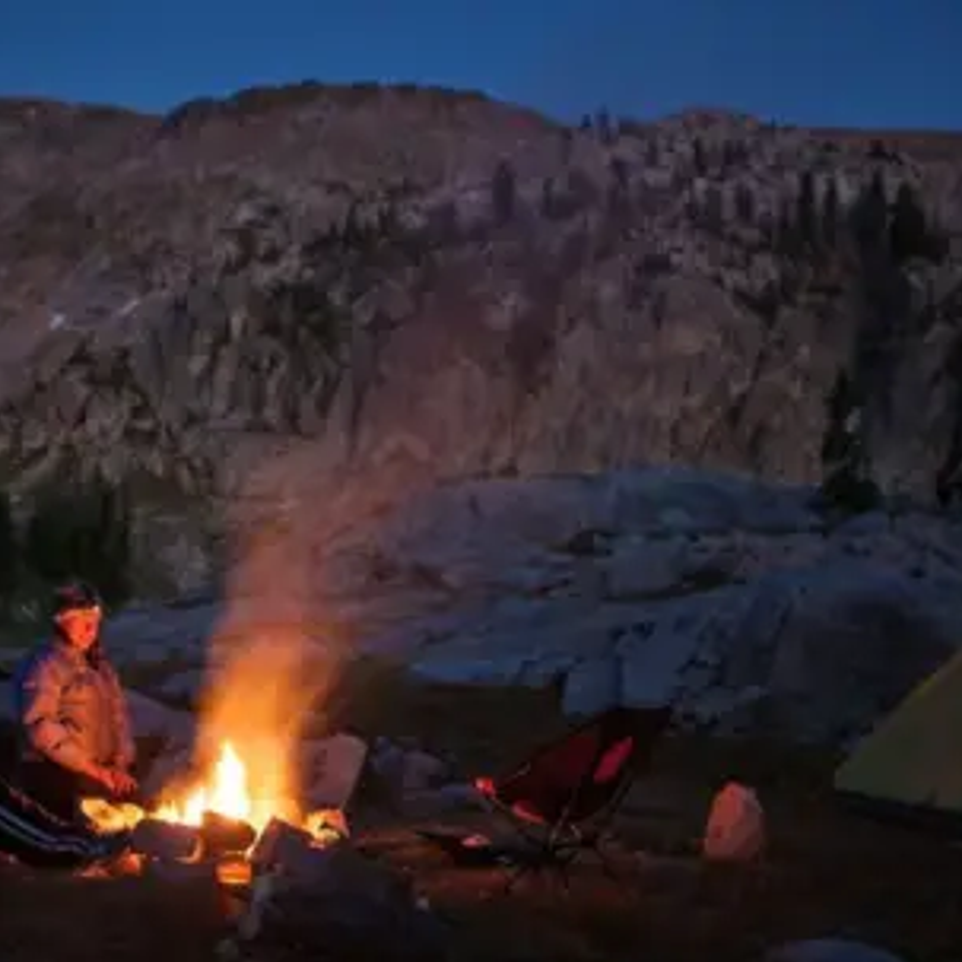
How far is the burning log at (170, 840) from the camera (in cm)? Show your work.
Endpoints: (131, 834), (201, 846)
Physical span: about 36.3 cm
Span in pixels = sqrt((201 - 131)^2 + (846 - 834)^2) = 71 px
Focal length: about 1470 px
Distance = focal length * physical span / span in pixels = 1470 * 36.3 / 71 = 751.6 cm
